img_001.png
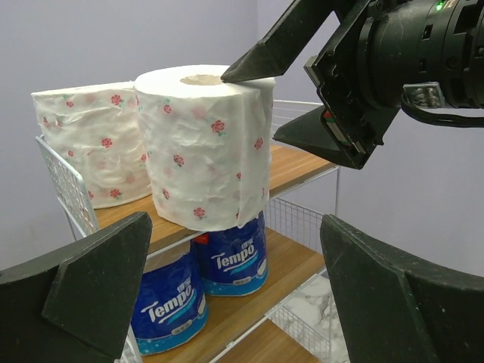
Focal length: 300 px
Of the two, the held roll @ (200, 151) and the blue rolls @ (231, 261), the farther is the blue rolls.
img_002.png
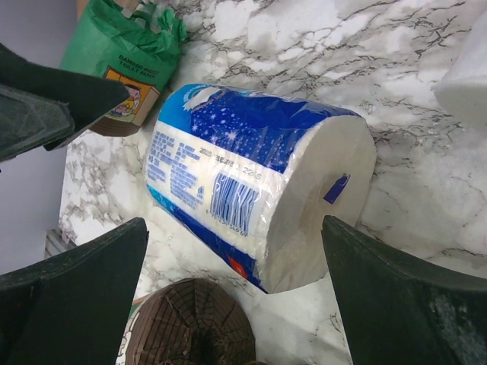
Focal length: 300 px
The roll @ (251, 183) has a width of 9 cm.
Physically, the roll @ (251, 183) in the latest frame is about 14 cm in length.
